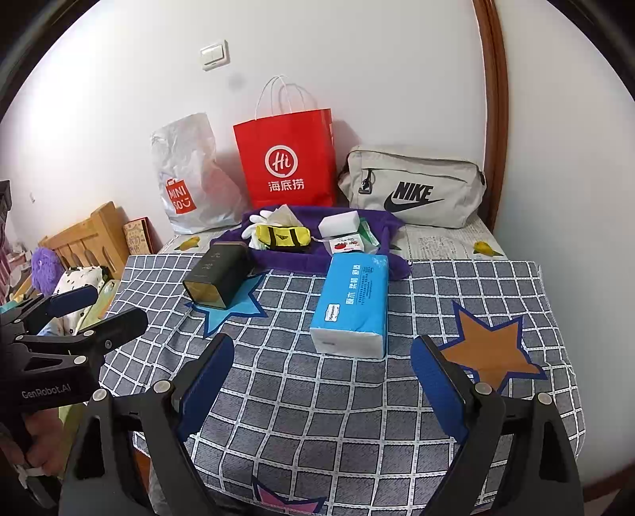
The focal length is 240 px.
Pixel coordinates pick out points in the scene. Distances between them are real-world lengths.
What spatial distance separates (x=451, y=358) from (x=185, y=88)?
949 mm

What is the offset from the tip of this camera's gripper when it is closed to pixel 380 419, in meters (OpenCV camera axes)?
(0.058, 0.119, 0.086)

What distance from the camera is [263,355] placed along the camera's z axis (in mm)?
313

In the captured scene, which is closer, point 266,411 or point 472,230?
point 266,411

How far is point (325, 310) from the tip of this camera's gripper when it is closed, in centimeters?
17.1

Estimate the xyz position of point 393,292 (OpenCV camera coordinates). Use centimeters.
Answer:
(11.6, 3.6, 38.7)

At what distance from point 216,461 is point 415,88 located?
868 millimetres

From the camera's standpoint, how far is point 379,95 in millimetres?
532

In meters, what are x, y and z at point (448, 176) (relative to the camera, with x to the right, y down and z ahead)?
(0.300, -0.224, 0.498)

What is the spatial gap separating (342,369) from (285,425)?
0.100 meters

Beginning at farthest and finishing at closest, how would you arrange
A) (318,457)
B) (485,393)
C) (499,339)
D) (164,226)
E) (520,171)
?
(164,226) > (520,171) > (499,339) > (318,457) > (485,393)

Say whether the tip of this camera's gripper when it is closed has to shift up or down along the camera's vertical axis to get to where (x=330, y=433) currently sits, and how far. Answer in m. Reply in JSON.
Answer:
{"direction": "down", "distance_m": 0.136}

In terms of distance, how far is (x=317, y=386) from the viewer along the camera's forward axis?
27.6cm

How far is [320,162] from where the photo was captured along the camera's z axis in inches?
21.52

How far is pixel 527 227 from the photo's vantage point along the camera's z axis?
0.475 meters

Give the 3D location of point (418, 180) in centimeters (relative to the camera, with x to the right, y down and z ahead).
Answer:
(22.2, -21.0, 51.0)

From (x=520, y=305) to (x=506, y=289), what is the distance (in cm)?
4.1

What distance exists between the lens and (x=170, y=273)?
48.9 centimetres

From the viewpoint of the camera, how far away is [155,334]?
0.351m

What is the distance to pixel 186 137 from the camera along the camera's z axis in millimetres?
461

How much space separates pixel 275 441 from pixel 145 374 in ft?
0.798

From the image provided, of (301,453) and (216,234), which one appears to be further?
(216,234)

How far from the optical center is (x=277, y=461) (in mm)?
196

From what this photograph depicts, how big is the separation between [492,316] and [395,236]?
0.270 m

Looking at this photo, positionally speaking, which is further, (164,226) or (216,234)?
(164,226)

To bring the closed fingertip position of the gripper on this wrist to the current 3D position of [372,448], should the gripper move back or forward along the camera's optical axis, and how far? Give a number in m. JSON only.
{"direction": "forward", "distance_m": 0.066}

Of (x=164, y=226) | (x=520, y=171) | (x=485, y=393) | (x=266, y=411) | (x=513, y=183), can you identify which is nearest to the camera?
(x=485, y=393)
